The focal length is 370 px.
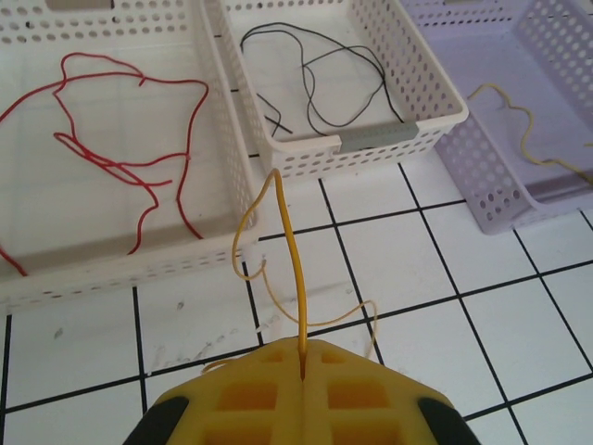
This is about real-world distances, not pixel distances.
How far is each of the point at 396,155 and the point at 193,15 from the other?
11.43 inches

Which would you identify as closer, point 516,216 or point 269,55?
point 516,216

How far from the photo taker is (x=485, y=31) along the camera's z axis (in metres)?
0.552

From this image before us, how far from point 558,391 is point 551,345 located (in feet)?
0.136

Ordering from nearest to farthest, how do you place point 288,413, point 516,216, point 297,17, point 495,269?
point 288,413
point 516,216
point 495,269
point 297,17

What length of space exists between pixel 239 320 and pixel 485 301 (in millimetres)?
242

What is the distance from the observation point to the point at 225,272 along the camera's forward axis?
13.48 inches

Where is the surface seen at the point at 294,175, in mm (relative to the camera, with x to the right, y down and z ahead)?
(-1, -50, 376)

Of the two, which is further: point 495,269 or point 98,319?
point 495,269

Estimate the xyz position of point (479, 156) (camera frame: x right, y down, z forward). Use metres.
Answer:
(0.189, -0.070, 0.373)

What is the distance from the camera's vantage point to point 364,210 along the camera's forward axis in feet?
1.285

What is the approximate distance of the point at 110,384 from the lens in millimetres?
290

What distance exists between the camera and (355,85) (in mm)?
469

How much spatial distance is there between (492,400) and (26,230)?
44.8 centimetres

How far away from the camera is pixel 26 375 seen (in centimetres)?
28.5

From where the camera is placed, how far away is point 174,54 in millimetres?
452

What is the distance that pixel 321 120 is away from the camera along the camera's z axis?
0.437 m
